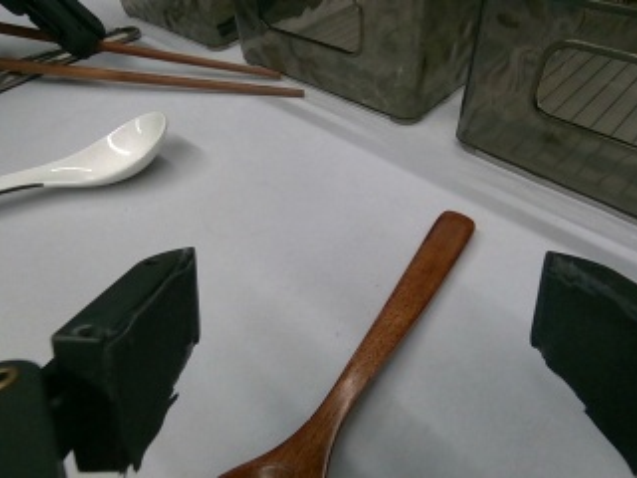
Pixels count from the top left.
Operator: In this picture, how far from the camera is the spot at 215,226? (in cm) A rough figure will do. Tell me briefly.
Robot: Close to 20cm.
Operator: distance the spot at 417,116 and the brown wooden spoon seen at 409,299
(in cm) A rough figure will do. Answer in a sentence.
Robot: The distance is about 12cm.
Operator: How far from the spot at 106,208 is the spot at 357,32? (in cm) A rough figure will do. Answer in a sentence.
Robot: I'd say 16cm.
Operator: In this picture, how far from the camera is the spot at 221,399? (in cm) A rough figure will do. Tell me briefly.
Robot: About 14cm.
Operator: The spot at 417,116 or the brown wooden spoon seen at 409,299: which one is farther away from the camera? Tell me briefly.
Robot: The spot at 417,116, I'd say.
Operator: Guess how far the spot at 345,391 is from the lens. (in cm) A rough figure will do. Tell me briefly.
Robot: Roughly 13cm from the viewpoint.
